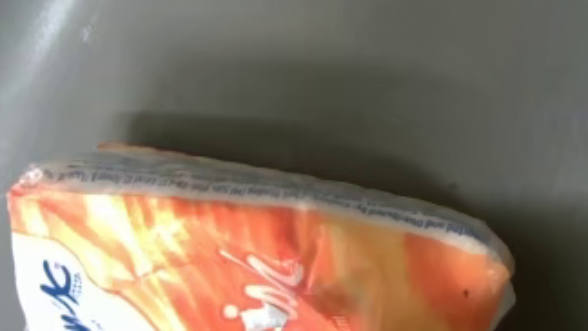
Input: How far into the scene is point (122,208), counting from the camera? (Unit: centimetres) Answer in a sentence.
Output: Relative to the camera, point (122,208) sits at a depth of 8.8 centimetres.
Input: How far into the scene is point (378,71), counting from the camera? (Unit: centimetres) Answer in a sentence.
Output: Relative to the camera, point (378,71) sits at a depth of 9.8 centimetres.
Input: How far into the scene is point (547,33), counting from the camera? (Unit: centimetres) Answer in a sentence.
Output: Relative to the camera, point (547,33) sits at a depth of 8.7 centimetres.
